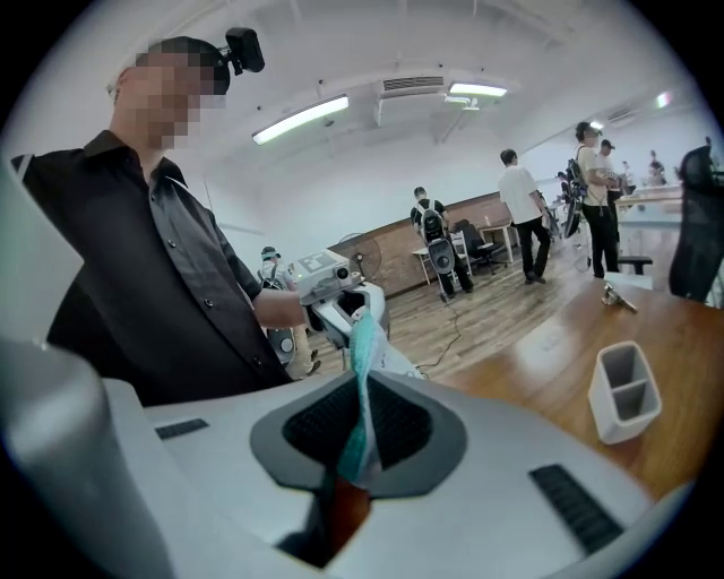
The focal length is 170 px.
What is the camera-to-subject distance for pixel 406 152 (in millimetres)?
2800

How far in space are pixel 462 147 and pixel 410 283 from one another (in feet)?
10.440

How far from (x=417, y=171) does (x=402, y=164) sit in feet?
1.108

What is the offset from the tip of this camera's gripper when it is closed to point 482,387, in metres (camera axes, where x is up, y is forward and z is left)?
(-0.167, 0.184, -0.268)

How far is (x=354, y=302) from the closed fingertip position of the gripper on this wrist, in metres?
0.141

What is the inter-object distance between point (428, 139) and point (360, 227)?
7.801 feet

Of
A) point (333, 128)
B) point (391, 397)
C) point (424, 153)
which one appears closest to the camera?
point (391, 397)

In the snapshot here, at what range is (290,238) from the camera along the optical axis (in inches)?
122.49

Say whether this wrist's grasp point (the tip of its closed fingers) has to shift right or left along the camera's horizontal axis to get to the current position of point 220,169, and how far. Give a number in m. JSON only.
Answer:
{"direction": "left", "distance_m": 2.085}

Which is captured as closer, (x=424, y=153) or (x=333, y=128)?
(x=333, y=128)

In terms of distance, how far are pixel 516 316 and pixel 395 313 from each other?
1710 mm

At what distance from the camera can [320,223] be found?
308.8 centimetres

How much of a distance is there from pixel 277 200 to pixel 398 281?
2.910 metres

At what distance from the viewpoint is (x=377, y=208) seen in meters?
3.065

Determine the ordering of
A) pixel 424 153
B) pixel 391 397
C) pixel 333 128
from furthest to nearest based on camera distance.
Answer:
pixel 424 153 > pixel 333 128 > pixel 391 397

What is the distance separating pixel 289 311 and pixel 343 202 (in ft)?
10.261

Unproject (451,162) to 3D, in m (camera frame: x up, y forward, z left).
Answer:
(2.536, 2.806, -1.854)

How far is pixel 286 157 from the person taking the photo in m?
2.494

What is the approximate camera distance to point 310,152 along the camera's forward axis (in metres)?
2.579

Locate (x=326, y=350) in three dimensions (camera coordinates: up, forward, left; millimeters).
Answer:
(-956, 2408, 522)

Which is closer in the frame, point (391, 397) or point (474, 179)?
point (391, 397)

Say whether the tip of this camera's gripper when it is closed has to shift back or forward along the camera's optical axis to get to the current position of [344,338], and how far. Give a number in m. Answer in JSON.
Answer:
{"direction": "forward", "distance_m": 0.079}

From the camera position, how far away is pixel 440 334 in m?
1.705

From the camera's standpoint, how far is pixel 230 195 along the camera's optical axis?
201.6 centimetres

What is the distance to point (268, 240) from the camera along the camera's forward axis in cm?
304.3

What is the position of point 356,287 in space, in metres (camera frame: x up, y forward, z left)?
(-0.003, 0.250, 0.007)

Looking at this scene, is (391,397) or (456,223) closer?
(391,397)
